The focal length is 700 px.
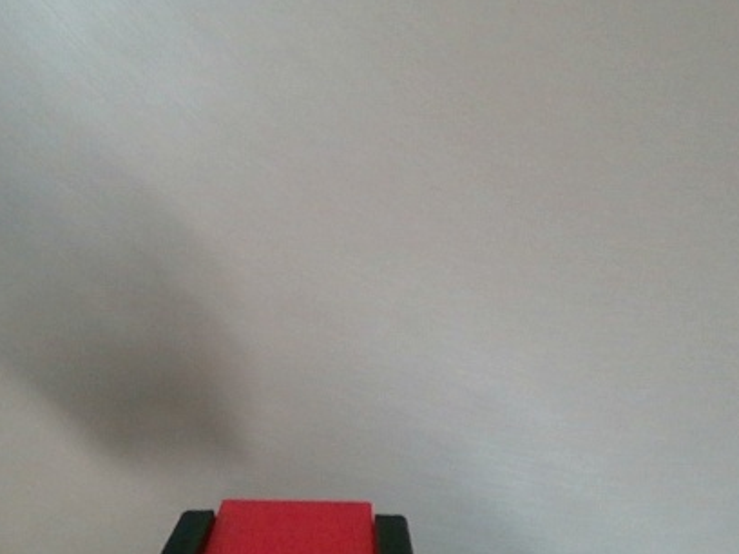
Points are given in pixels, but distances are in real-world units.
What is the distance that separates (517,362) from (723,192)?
0.081 metres

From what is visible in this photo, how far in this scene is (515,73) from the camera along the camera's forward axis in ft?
0.667

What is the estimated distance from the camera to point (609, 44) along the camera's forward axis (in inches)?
8.15

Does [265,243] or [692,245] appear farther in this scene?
[692,245]

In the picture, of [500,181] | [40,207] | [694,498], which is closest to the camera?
[40,207]

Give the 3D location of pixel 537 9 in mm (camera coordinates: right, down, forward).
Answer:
(47, -74, 203)

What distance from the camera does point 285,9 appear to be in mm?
191

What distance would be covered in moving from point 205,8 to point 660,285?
154 mm

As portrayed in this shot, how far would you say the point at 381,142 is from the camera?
19.9cm

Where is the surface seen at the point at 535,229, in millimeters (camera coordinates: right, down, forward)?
(48, -14, 210)

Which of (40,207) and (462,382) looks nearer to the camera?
(40,207)

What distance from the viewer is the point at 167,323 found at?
19.4 cm

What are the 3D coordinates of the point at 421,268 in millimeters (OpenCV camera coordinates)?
(15, -2, 205)

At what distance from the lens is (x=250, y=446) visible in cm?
20.3

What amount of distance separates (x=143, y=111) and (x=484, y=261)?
4.09 inches

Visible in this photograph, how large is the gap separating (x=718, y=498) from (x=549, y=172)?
12.3 cm

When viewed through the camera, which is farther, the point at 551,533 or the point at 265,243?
the point at 551,533

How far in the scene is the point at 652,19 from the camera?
0.209m

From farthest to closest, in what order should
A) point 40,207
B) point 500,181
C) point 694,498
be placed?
point 694,498 > point 500,181 > point 40,207

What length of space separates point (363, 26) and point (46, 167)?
9.3cm

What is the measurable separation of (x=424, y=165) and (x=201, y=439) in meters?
0.101

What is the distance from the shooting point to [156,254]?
0.629 ft

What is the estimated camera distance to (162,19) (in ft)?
0.611
